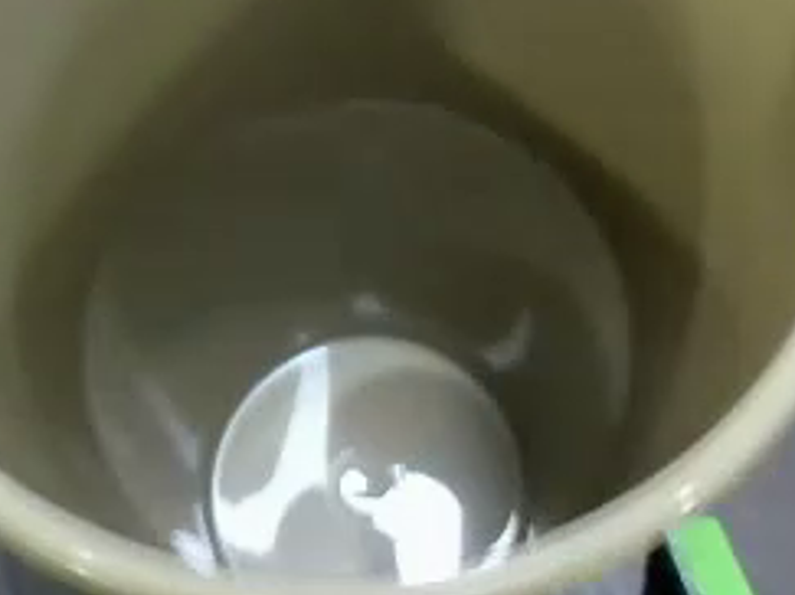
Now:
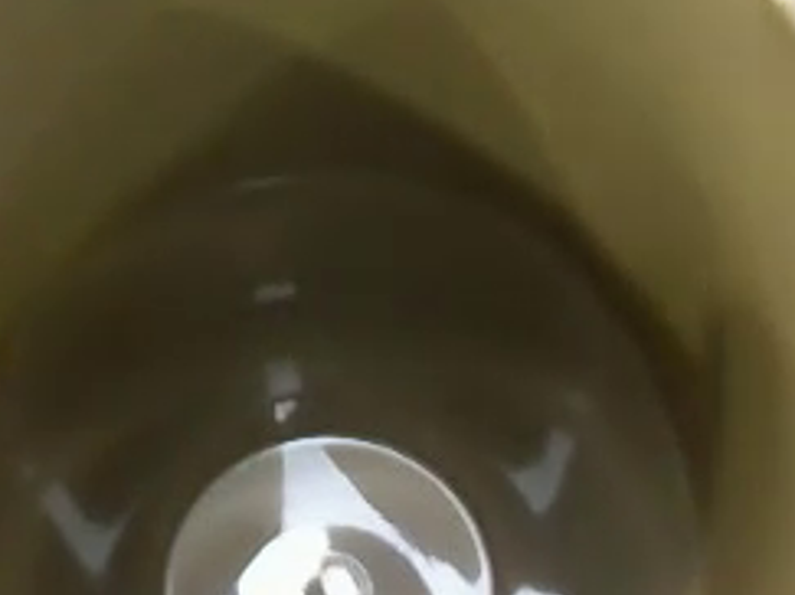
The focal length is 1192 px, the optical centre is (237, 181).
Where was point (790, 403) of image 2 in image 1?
on the gripper
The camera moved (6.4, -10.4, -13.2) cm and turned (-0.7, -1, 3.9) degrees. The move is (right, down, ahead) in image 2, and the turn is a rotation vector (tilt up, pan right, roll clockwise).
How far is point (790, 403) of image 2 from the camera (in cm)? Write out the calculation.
Match in image 1: it moves with the camera, so can't triangulate
Estimated depth ≈ 10.1 cm
